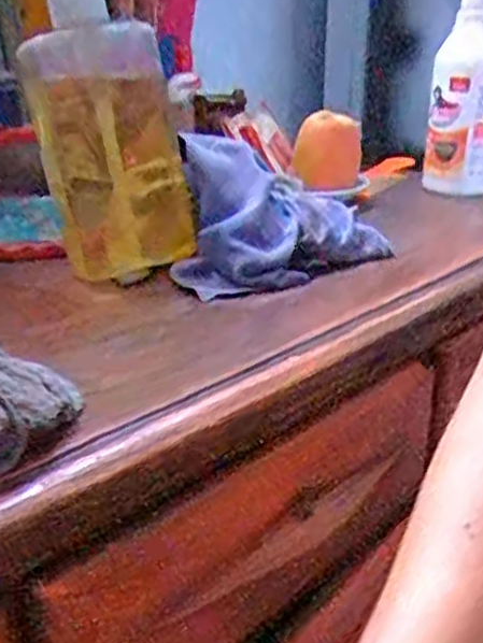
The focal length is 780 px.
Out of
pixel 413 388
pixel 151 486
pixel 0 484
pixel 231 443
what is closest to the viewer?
pixel 0 484

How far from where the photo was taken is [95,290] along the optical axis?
1.737 ft

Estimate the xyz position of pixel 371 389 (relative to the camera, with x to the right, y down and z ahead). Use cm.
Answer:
(8.1, 4.3, 48.0)

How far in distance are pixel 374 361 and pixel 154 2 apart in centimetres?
55.4

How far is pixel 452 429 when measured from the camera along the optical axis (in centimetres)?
37.8

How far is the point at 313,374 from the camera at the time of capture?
418mm

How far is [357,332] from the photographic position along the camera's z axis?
17.80 inches

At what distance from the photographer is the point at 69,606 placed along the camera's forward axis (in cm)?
32.6

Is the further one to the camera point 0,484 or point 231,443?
point 231,443

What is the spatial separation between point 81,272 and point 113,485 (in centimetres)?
24.9

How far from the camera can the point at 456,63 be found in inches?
29.85

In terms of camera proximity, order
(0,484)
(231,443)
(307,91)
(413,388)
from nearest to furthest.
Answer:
(0,484) → (231,443) → (413,388) → (307,91)

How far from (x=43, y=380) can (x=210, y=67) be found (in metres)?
0.826

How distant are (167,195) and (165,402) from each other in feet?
0.791

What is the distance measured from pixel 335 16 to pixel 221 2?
21.8 cm

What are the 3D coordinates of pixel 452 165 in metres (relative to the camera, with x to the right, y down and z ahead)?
(0.206, -0.152, 0.771)

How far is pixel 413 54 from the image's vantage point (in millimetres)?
1299

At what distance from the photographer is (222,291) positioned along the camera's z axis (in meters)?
0.506

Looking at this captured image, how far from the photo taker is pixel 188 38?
103.7cm

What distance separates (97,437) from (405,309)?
0.234m

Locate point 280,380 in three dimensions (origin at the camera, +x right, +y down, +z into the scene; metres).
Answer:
(0.020, 0.031, 0.401)

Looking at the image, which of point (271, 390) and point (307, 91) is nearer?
point (271, 390)

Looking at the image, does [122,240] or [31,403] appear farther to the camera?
[122,240]
